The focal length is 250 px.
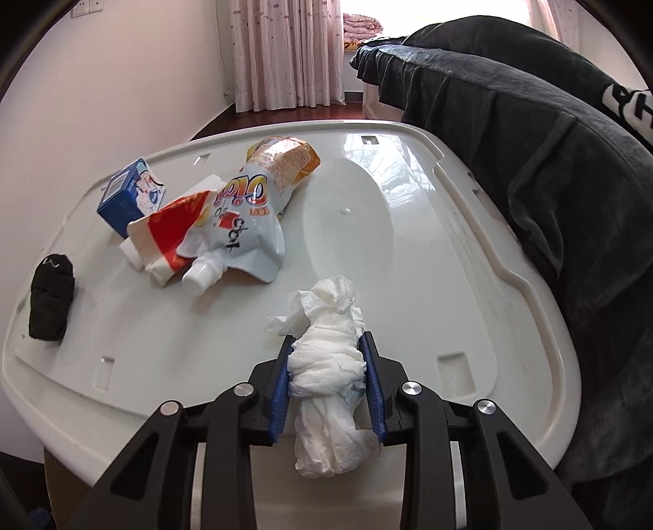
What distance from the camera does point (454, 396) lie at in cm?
10.8

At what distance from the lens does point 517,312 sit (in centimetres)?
13.7

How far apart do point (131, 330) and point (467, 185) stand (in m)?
0.319

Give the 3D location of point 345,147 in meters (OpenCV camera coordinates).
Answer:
(0.020, -0.163, 0.272)

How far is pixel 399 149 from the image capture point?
0.271 m

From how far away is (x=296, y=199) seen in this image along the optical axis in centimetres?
21.0

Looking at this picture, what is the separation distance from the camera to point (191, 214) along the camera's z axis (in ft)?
0.574

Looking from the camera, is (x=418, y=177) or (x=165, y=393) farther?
(x=418, y=177)

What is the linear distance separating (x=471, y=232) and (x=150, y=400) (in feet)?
0.854

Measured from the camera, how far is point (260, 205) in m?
0.153

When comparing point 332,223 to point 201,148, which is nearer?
point 332,223

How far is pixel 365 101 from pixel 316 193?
1224 millimetres

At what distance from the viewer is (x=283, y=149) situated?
18.4 cm

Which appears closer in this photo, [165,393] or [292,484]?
[292,484]

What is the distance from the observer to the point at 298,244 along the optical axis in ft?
0.581

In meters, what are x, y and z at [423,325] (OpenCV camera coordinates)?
(0.053, 0.024, 0.135)

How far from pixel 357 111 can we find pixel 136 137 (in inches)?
54.87

